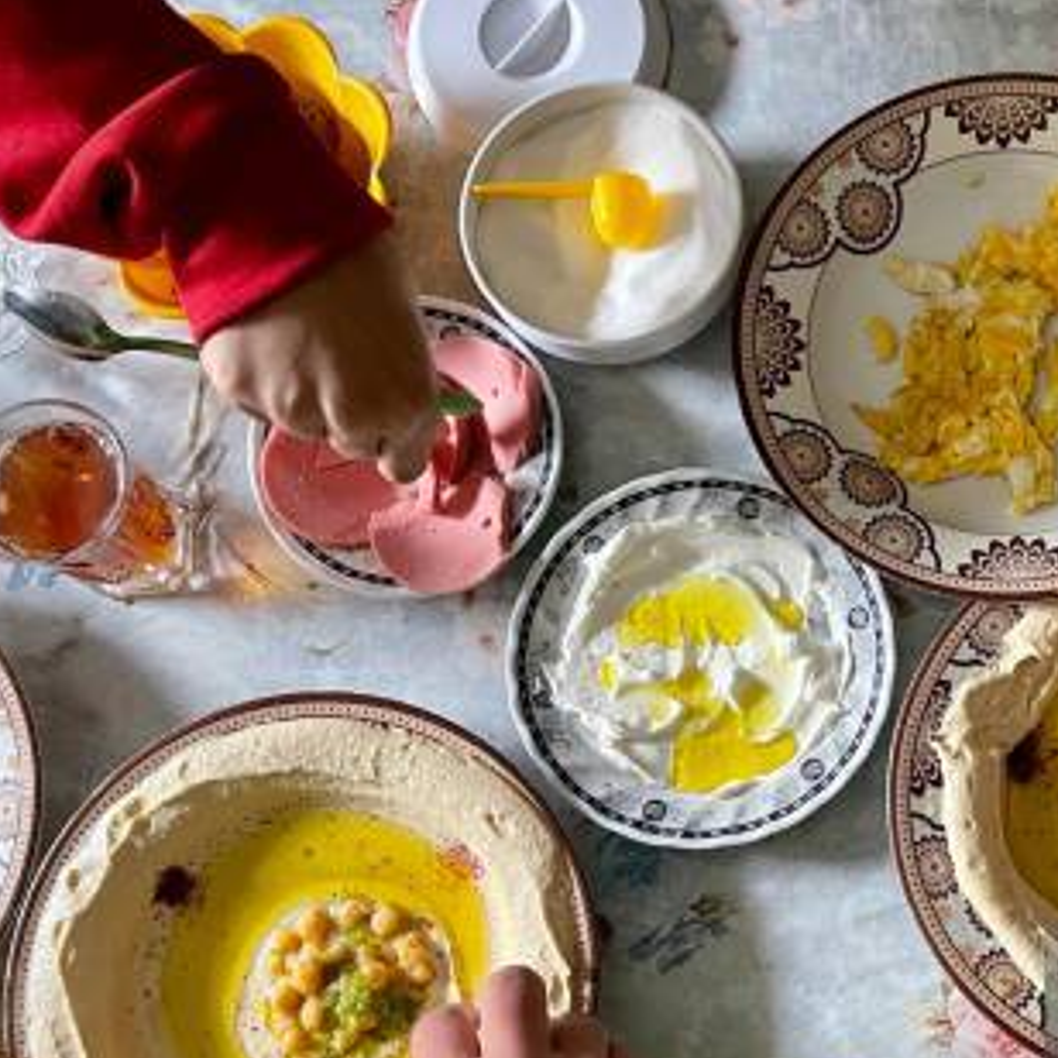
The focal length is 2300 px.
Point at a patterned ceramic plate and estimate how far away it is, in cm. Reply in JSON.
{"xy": [94, 822], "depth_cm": 92.4}
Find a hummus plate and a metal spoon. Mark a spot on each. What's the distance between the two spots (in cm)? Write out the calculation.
Hummus plate: pixel (214, 956), depth ≈ 94.8 cm
Metal spoon: pixel (111, 341), depth ≈ 96.9 cm
Difference in the image plane ≈ 26.2 cm
Depth difference = 96.9 - 94.8 = 2.1 cm
Straight-line distance = sqrt(difference in the image plane^2 + depth difference^2) = sqrt(26.2^2 + 2.1^2) = 26.3 cm
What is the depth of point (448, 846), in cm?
94.5
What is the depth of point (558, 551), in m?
0.948
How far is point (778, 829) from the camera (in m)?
0.919
